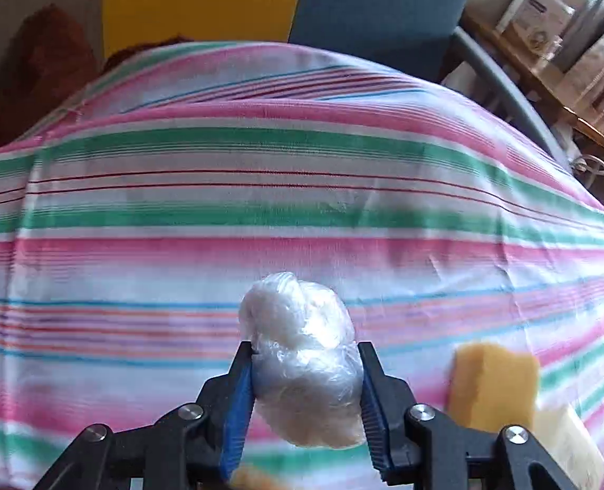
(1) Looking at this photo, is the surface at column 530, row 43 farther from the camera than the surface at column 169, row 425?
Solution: Yes.
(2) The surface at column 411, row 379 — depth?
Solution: From the viewpoint of this photo, the surface at column 411, row 379 is 16.5 cm away.
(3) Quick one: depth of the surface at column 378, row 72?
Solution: Looking through the camera, the surface at column 378, row 72 is about 20.4 cm away.
